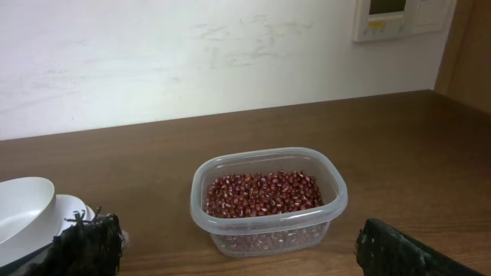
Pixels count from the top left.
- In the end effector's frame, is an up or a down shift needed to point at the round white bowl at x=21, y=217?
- It's down in the gripper's frame.
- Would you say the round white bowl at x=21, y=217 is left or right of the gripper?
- From what I can see, left.
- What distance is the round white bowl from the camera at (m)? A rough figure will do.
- Roughly 0.30 meters.
